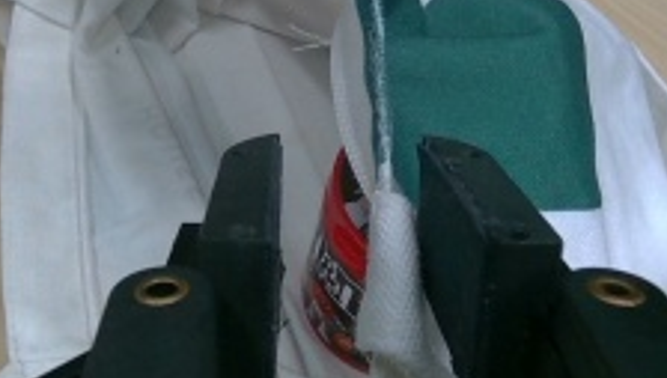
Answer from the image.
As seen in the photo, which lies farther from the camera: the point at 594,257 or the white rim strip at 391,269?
The point at 594,257
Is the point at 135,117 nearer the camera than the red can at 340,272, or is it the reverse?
The red can at 340,272
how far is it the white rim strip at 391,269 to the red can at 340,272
10.6 cm
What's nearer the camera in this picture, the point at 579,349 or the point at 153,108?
The point at 579,349
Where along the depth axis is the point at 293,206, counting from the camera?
27.6 cm
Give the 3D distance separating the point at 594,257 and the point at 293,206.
14.6 cm
